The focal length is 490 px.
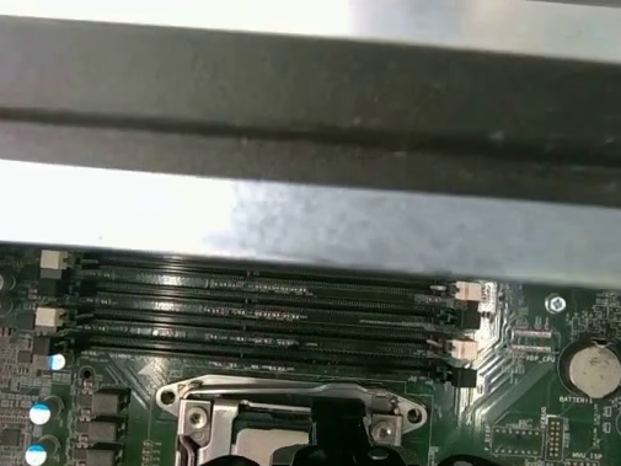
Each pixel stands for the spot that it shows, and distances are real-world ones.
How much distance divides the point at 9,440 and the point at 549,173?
0.693ft

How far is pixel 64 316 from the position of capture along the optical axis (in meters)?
0.171

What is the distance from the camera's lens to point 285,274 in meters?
0.186

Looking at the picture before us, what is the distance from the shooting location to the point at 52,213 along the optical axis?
39 mm

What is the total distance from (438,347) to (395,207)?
0.152 meters

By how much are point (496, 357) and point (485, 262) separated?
165 mm

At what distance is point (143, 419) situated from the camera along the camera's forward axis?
0.183m

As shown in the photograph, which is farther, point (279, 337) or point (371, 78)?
point (279, 337)

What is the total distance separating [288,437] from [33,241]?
0.155 m

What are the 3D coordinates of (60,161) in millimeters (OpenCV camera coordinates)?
(-20, -6, 40)

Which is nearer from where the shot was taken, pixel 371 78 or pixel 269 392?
pixel 371 78

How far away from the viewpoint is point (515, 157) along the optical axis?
1.60 inches

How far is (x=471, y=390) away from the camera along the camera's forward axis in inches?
7.31

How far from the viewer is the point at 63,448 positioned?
18.2 cm

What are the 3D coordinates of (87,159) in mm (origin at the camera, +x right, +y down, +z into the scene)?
(-18, -6, 40)

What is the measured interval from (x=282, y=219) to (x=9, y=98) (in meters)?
0.024

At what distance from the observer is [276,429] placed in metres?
0.177

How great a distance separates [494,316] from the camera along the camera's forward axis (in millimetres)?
188

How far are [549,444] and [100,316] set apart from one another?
0.178m

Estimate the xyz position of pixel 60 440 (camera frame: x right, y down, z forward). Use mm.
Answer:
(-95, 79, 182)

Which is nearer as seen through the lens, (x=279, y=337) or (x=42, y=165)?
(x=42, y=165)
